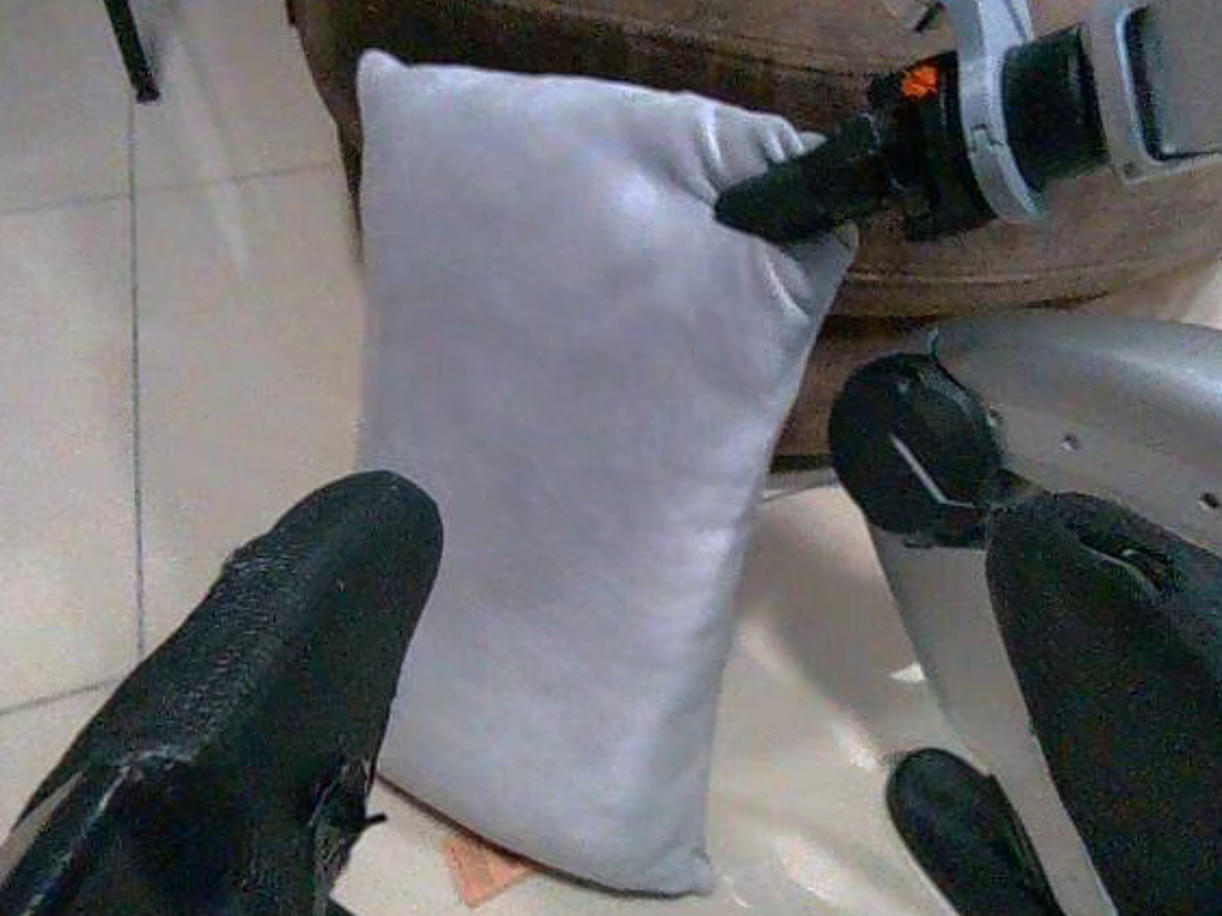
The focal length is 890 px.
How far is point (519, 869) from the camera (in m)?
0.54
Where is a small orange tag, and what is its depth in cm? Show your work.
Pixel: (487, 871)
Endpoints: (467, 834), (502, 891)
Apparent size = √((502 − 467)² + (891 − 834)²) = 67 px
Physical size ≈ 4.0 cm
Depth = focal length × physical size / apparent size = 890 × 4.0 / 67 = 53.1 cm
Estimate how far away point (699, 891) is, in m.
0.55
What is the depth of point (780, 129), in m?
0.37
